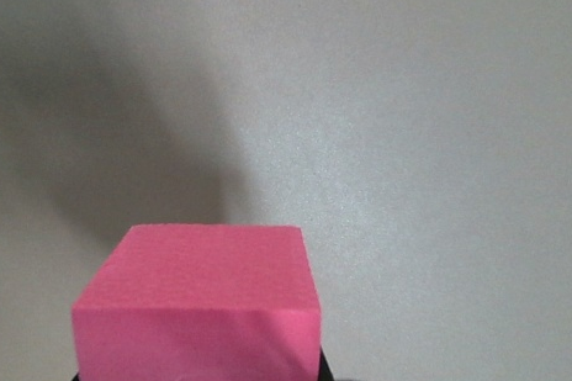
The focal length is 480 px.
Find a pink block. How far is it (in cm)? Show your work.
Location: (196, 323)
Opposite edges: (75, 347), (318, 347)
Size in the image = 318 - 75 = 243 px
True size ≈ 5.6 cm
Distance = focal length · true size / size in the image = 480 · 5.6 / 243 = 11.1 cm
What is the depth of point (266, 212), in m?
0.242
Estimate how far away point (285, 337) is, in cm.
10.8
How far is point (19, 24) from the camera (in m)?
0.223
